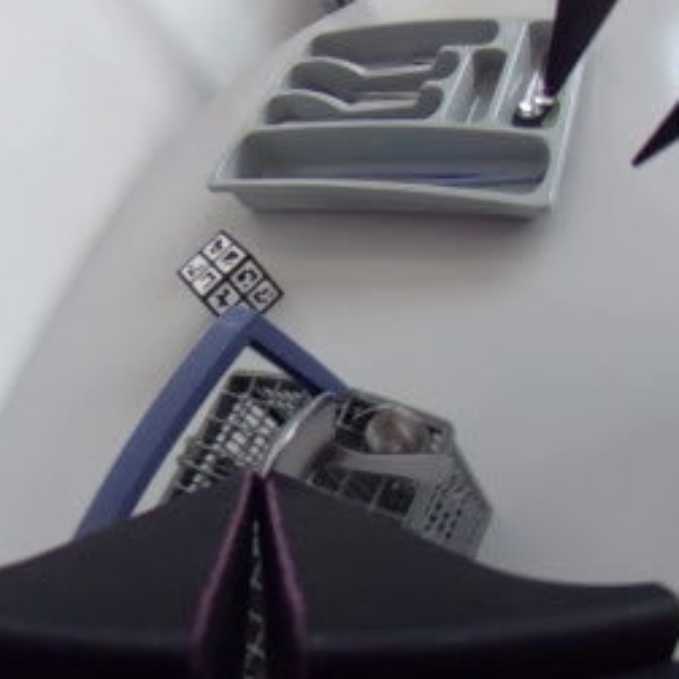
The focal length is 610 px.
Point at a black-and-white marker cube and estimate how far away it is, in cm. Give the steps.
Position in the image: (225, 279)
Opposite edges: (206, 307), (252, 261)
Apparent size = √((252 − 206)² + (307 − 261)²) = 65 px
Real size ≈ 5.7 cm
Depth = focal length × real size ÷ apparent size = 610 × 5.7 ÷ 65 = 53.5 cm
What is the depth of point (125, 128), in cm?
87.1
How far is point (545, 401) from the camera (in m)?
0.376
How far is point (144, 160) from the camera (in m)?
0.902
